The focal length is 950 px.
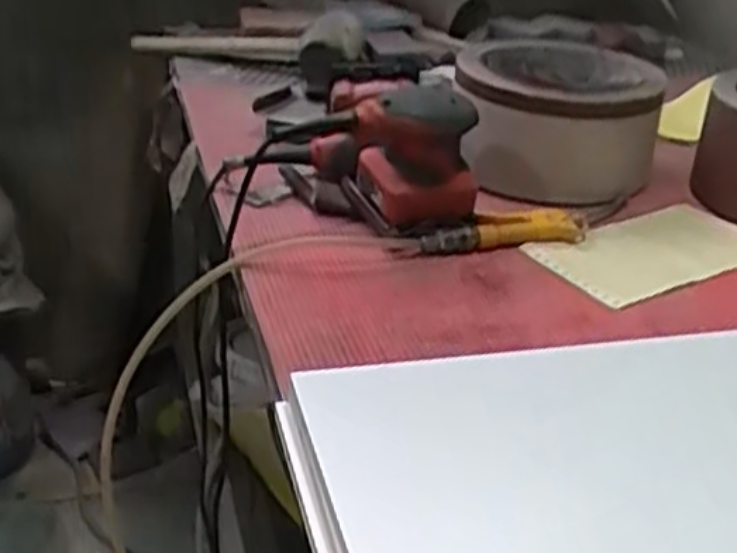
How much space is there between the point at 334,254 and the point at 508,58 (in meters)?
0.38

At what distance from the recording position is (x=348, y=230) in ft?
2.99

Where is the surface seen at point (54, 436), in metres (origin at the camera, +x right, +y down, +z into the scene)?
(-0.588, 0.299, 1.783)

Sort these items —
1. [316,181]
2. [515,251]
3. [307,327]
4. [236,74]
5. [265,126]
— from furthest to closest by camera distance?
1. [236,74]
2. [265,126]
3. [316,181]
4. [515,251]
5. [307,327]

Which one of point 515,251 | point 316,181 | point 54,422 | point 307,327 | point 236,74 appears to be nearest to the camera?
point 307,327

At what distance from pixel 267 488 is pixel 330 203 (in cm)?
83.0

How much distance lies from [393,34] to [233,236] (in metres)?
0.77

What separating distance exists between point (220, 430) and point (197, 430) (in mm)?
41

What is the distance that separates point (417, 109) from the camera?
0.89m

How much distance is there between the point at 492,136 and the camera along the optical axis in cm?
100.3

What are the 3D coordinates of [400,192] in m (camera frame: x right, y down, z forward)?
(0.031, -0.080, 0.906)

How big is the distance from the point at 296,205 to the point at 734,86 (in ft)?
1.63

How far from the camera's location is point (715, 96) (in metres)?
1.04

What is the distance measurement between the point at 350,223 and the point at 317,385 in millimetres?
313

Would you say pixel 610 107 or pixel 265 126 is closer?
pixel 610 107

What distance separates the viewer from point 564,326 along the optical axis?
2.607 feet

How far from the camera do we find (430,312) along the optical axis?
80.1cm

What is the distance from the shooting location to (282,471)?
1604 millimetres

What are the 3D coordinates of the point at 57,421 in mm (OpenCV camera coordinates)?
(-602, 279, 1841)

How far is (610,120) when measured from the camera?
1.03 metres

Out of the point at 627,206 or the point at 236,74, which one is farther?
the point at 236,74

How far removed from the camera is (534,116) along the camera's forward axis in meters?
1.00
